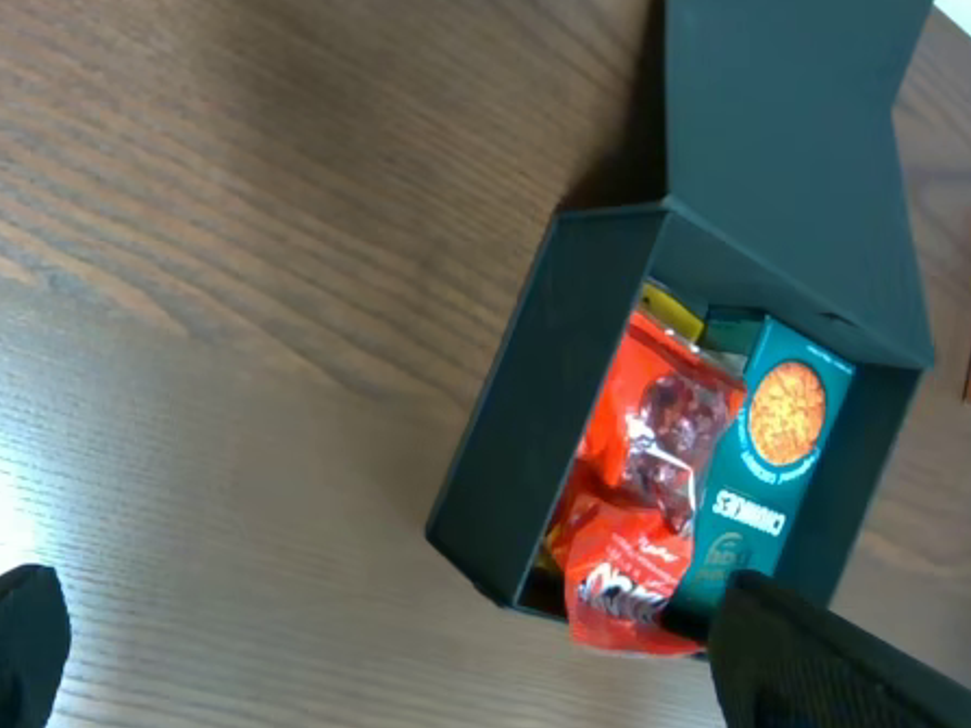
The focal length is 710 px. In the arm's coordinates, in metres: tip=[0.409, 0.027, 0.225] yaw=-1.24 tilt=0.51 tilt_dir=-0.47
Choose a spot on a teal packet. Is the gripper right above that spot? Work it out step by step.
Teal packet: at (772, 444)
Where the gripper would land: (182, 375)
Offset right in the picture ≈ 0.301 m
Offset up in the picture ≈ -0.043 m
Picture right, in the arm's axes = (cos(yaw), sin(yaw)) = (cos(-1.24), sin(-1.24)) = (0.325, -0.946)
Picture up, in the arm's axes = (-sin(yaw), cos(yaw)) = (0.946, 0.325)
Move = offset right · picture right + offset up · picture up = 0.301 · (0.325, -0.946) + (-0.043) · (0.946, 0.325) = (0.057, -0.299) m
New position = tip + move = (0.409, 0.027) + (0.057, -0.299) = (0.466, -0.272) m
Distance to move = √(0.057² + (-0.299)²) = 0.304 m
Lined up (within 0.02 m)? 0.304 ≥ 0.02, so no
